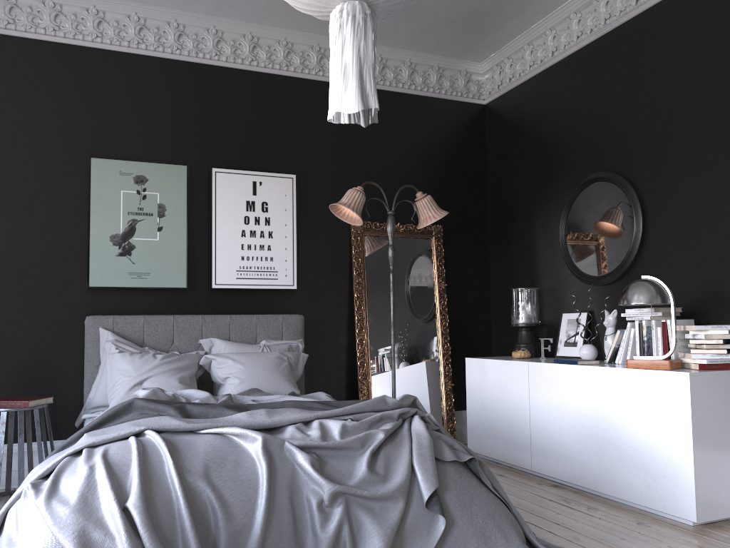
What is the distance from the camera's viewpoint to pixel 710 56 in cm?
425

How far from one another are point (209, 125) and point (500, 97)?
2952 mm

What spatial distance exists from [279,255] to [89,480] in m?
3.29

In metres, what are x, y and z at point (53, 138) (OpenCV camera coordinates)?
(-2.50, -1.19, 5.08)

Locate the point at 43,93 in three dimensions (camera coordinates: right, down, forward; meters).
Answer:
(-2.58, -1.55, 5.08)

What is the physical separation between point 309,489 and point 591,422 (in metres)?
2.31

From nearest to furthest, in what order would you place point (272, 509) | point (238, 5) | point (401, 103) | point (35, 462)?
point (272, 509) < point (35, 462) < point (238, 5) < point (401, 103)

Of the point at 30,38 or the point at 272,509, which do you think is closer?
the point at 272,509

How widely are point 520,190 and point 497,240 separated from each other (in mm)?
598

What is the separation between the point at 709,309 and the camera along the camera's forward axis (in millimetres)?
4230

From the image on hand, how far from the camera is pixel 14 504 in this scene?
2743mm

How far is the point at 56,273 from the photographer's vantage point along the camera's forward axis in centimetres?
503

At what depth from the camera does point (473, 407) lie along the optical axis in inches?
223

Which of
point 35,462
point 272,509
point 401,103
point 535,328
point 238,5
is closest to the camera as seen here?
point 272,509

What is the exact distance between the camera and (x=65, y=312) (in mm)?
5029

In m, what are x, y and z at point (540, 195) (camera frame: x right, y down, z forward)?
(1.63, -0.85, 5.87)

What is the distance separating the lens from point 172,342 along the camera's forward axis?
5.17 metres

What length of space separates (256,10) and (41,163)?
2.19 m

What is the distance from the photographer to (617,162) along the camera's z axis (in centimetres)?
500

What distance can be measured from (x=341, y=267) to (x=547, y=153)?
2164 mm

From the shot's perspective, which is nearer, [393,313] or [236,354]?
[236,354]

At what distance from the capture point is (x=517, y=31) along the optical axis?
5904mm

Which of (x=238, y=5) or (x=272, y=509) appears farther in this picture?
(x=238, y=5)
